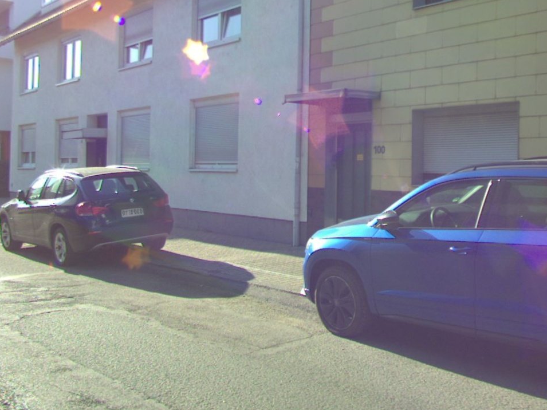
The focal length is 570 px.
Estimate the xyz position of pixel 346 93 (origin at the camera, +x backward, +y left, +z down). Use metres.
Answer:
(-9.67, -1.27, -1.87)

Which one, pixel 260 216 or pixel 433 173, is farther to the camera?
pixel 260 216

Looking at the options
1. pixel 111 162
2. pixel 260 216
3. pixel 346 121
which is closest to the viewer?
pixel 346 121

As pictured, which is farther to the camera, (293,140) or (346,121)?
(293,140)

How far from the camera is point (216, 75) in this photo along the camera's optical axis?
42.0 ft

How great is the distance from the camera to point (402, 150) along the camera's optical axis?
8.73 meters

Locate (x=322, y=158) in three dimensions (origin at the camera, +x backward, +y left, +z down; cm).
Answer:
(-1019, -89, -81)

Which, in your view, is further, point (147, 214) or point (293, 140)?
point (293, 140)

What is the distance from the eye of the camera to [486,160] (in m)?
7.92

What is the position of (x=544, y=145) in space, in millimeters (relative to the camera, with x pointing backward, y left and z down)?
(-6921, -3486, -737)

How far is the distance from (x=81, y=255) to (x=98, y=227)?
484mm

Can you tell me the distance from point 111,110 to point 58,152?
4.41 meters

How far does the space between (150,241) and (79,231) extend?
1.11m

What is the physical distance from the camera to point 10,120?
23983mm

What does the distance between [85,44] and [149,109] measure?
499 centimetres

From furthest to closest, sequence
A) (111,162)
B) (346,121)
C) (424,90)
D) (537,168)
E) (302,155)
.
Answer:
(111,162), (302,155), (346,121), (424,90), (537,168)

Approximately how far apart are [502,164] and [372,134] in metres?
2.24

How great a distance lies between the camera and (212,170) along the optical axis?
516 inches

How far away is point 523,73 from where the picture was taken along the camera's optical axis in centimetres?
711

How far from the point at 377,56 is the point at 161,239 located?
470 centimetres

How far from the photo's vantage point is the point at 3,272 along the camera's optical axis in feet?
37.9

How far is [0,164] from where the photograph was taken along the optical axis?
29.8 m

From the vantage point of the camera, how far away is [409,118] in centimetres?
863
